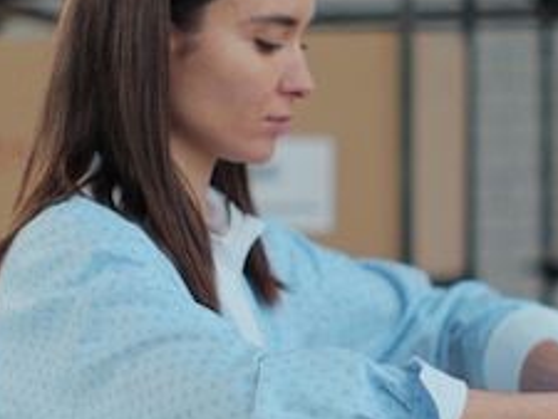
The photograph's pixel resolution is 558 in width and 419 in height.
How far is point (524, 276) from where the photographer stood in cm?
550

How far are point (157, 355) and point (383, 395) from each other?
171 millimetres

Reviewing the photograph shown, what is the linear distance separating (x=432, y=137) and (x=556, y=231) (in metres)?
2.23

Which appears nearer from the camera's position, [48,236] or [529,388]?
[48,236]

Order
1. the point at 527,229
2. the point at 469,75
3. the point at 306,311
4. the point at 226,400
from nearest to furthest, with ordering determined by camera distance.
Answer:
1. the point at 226,400
2. the point at 306,311
3. the point at 469,75
4. the point at 527,229

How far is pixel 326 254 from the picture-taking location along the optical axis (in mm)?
2141

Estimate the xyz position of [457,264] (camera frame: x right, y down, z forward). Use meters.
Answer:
(0.31, 0.10, 3.52)

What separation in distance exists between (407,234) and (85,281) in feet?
5.36

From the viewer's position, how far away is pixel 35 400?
162cm

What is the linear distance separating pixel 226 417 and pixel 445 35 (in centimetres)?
208

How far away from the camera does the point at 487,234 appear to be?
555 cm

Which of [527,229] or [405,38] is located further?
[527,229]

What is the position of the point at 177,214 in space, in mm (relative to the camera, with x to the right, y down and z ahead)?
(-86, 4, 1725)

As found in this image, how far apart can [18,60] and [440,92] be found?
69 centimetres

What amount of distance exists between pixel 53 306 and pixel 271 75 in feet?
0.99

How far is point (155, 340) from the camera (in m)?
1.52

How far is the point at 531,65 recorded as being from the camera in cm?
553

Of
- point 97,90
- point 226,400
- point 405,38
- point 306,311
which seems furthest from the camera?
point 405,38

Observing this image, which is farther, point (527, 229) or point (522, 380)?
point (527, 229)

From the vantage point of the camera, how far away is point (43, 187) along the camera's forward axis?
1.72 metres

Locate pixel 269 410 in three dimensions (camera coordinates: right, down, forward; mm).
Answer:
(-7, 144, 1451)

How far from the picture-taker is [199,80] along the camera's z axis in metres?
1.76

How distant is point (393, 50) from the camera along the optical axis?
3196 mm
